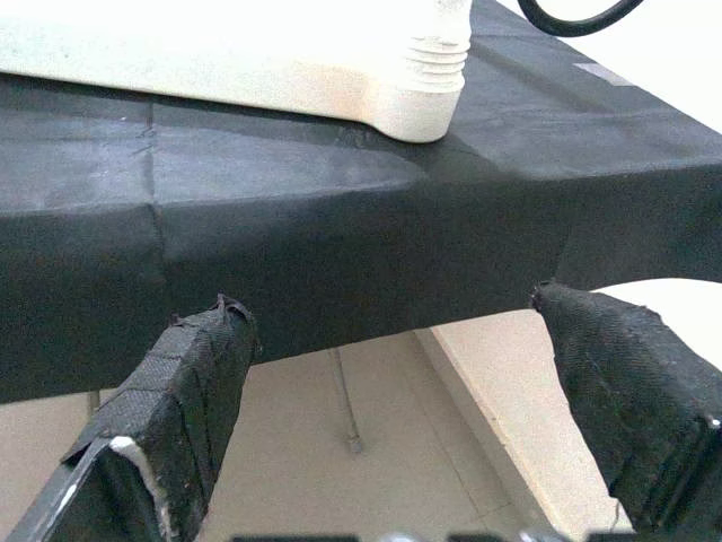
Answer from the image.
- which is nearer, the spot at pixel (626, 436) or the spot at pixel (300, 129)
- the spot at pixel (626, 436)
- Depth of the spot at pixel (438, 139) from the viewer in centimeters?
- about 29.2cm
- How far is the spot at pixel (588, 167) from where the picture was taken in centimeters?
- about 29.6cm
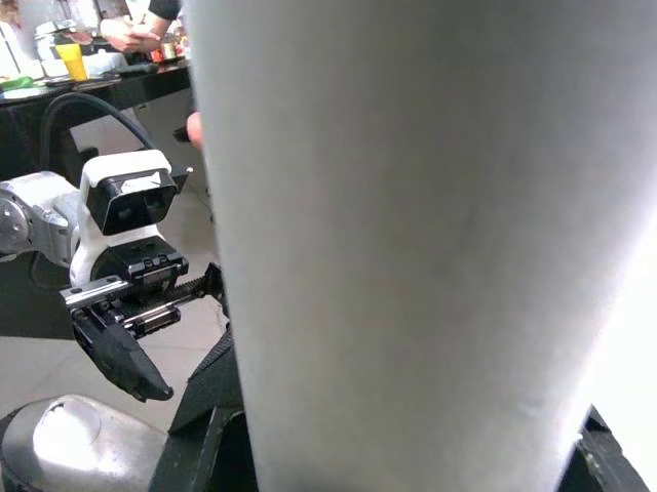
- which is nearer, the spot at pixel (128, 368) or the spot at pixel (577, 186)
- the spot at pixel (577, 186)
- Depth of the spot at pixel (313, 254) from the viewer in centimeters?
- about 4.8cm
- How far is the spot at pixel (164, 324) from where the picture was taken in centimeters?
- about 24.9cm
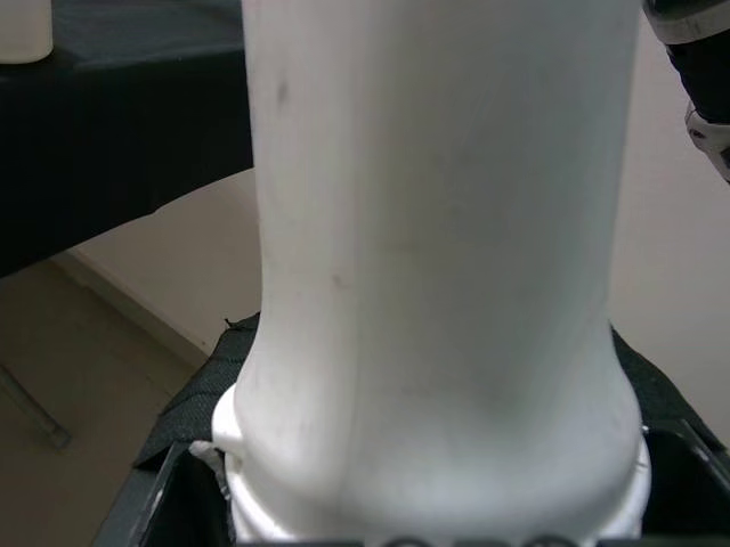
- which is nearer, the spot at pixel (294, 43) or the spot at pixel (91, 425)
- the spot at pixel (294, 43)
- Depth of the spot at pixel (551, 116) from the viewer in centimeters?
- about 5.1cm
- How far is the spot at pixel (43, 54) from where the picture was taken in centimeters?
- about 22.2cm
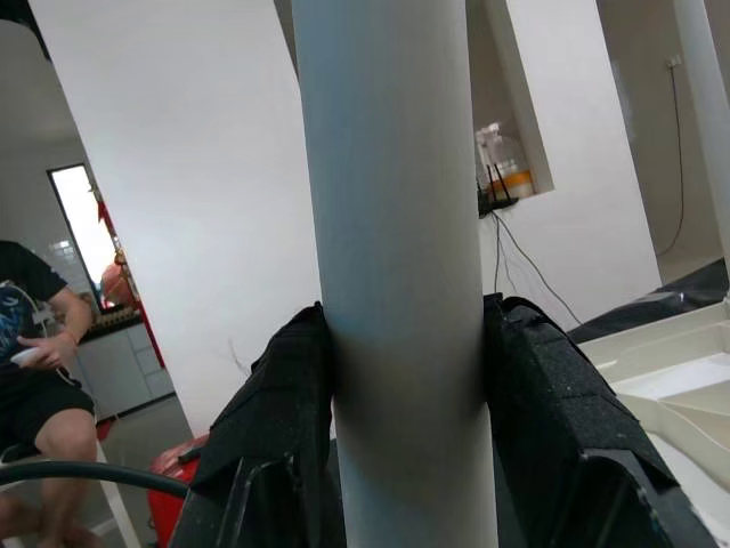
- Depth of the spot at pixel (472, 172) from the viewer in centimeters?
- about 8.6cm
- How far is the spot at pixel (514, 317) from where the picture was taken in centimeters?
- about 8.5cm
